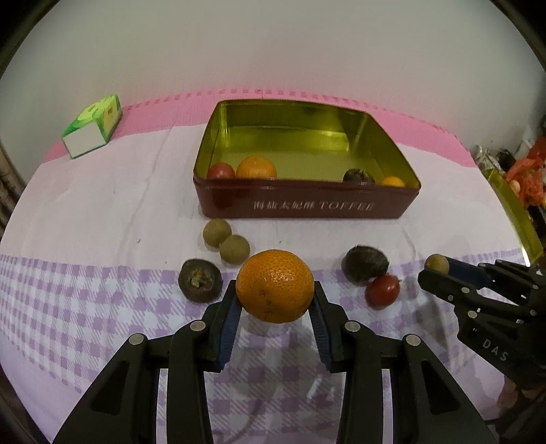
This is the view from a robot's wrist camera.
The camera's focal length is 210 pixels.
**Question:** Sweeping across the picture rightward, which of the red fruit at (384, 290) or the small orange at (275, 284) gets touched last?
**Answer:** The red fruit.

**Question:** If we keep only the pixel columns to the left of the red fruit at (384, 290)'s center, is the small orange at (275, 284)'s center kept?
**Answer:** Yes.

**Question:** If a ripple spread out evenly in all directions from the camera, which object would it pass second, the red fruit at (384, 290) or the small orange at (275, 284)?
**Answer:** The red fruit.

